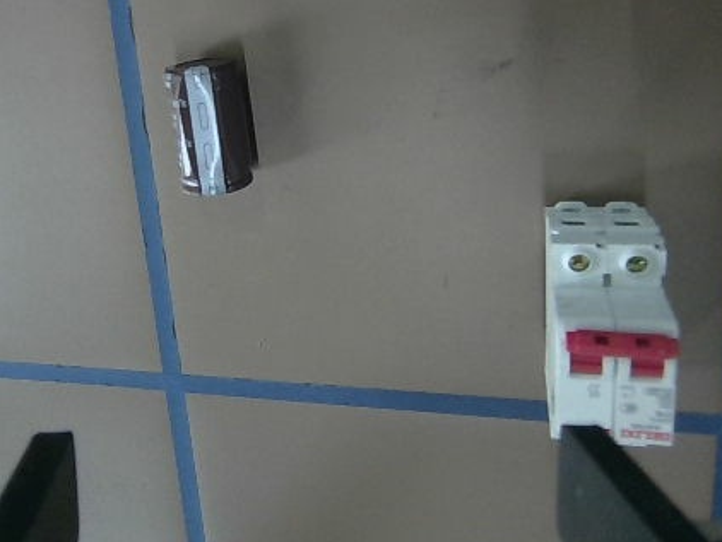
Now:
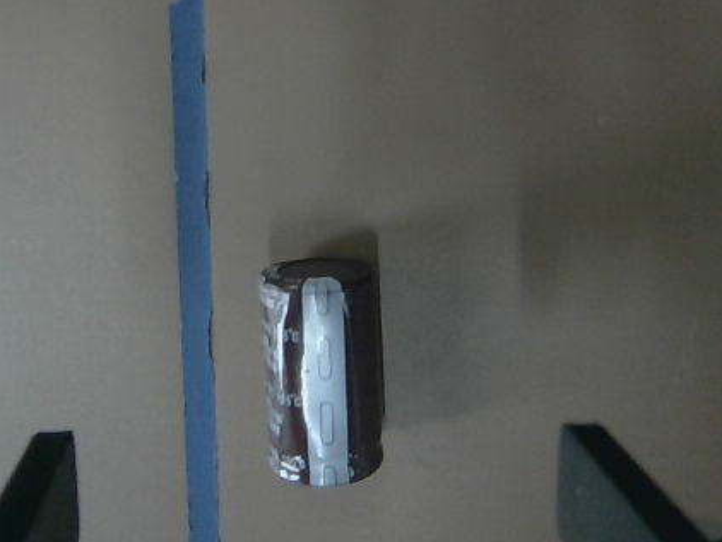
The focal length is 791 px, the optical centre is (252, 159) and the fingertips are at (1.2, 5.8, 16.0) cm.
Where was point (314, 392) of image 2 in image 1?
[199, 138]
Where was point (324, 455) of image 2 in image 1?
[208, 175]
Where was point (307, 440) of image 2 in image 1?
[197, 168]
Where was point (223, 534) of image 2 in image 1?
[166, 247]
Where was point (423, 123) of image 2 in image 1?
out of view
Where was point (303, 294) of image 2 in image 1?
[185, 76]
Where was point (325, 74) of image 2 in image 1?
out of view
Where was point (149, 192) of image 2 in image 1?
[93, 23]
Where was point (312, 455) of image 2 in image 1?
[201, 176]
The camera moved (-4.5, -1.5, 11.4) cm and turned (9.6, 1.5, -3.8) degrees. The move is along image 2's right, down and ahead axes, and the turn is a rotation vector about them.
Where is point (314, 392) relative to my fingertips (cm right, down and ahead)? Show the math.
Same point in image 1: (199, 138)
Lens distortion: small
With the camera's turn undone = (199, 138) rotated by (-9.6, -1.5, 3.8) degrees = (175, 267)
Shift in x = 175 − 314 = -139 px
Pixels from centre = 175 − 252 = -77 px
Depth = (focal length × move right − pixels from centre × move ahead) / shift = (791 × (-4.5) − (-77) × 11.4) / (-139) = (-3559.5 − (-877.8)) / (-139) = -2681.7 / (-139) = 19.3 cm
Right of the camera = (x − centre x) × depth / focal length = (314 − 252) × 19.3 / 791 = 1.5 cm
Down from the camera = (y − centre y) × depth / focal length = (392 − 159) × 19.3 / 791 = 5.7 cm
Offset = (right, down, depth) − fingertips = (1.5, 5.7, 19.3) − (1.2, 5.8, 16.0) = (0.3, -0.1, 3.3) cm
If I closed now, would that point be between the fingertips? no
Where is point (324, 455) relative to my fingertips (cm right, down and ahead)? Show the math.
Same point in image 1: (208, 175)
Lens distortion: small
With the camera's turn undone = (208, 175) rotated by (-9.6, -1.5, 3.8) degrees = (181, 306)
Shift in y = 306 − 455 = -149 px
Pixels from centre = 306 − 159 = 147 px
Depth = (focal length × move down − pixels from centre × move ahead) / shift = (791 × (-1.5) − 147 × 11.4) / (-149) = (-1186.5 − 1675.8) / (-149) = -2862.3 / (-149) = 19.2 cm
Right of the camera = (x − centre x) × depth / focal length = (324 − 252) × 19.2 / 791 = 1.7 cm
Down from the camera = (y − centre y) × depth / focal length = (455 − 159) × 19.2 / 791 = 7.2 cm
Offset = (right, down, depth) − fingertips = (1.7, 7.2, 19.2) − (1.2, 5.8, 16.0) = (0.5, 1.4, 3.2) cm
If I closed now, would that point be between the fingertips? no
